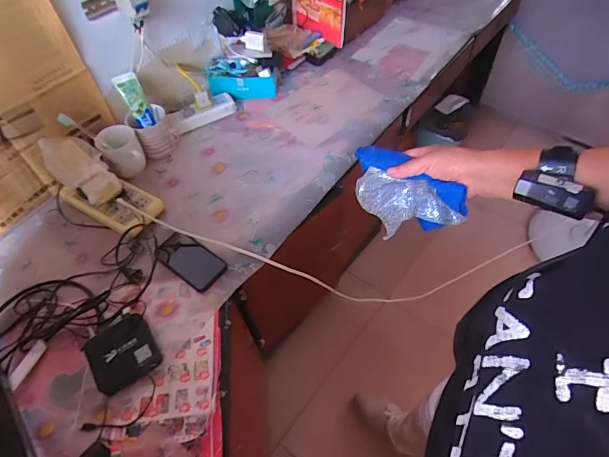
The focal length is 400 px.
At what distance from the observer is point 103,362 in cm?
63.0

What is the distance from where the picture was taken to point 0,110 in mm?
709

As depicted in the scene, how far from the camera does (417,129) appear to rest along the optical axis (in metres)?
1.496

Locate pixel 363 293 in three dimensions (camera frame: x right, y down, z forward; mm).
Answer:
(221, 246, 1503)

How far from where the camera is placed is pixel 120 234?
77.6cm

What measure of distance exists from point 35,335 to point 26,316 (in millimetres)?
41

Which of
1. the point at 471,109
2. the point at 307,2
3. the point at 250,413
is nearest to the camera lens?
the point at 307,2

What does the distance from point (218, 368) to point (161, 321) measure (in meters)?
0.131

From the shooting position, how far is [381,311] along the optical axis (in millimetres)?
1337

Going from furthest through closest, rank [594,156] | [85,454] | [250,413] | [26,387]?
1. [250,413]
2. [26,387]
3. [85,454]
4. [594,156]

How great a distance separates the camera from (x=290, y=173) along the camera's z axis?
86.4 centimetres

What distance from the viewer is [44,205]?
84.3cm

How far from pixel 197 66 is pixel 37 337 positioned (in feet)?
2.184

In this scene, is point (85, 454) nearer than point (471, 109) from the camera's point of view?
Yes

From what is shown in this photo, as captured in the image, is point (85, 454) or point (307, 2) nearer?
point (85, 454)

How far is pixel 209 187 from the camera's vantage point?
2.794ft

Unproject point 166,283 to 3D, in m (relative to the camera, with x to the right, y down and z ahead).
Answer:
(-0.251, 0.100, 0.729)

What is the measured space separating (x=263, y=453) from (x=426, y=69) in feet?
3.729

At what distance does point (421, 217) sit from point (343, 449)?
92.9cm

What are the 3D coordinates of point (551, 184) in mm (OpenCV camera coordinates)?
(256, -46, 415)

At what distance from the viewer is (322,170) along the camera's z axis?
853mm

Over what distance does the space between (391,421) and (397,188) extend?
80.0 cm

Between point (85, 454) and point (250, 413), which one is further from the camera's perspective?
point (250, 413)
